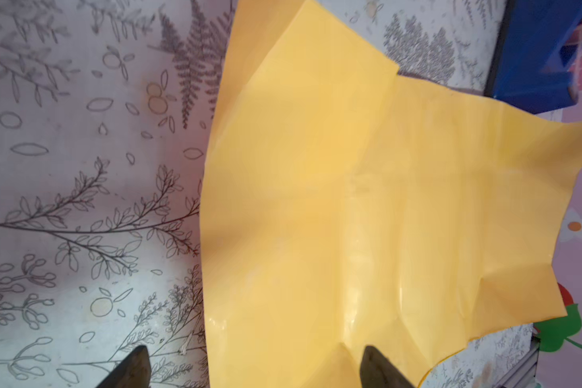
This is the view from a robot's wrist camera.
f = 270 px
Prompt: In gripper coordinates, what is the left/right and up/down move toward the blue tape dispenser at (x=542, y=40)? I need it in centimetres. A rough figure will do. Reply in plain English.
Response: The alignment correction needed for the blue tape dispenser at (x=542, y=40) in the gripper's own frame is 31 cm to the right and 11 cm up.

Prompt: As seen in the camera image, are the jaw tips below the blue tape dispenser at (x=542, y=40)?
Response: Yes.

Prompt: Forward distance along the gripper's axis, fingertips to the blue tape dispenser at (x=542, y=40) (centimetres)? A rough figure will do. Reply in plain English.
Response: Moving straight along its axis, the tool tip reaches the level of the blue tape dispenser at (x=542, y=40) after 27 cm.

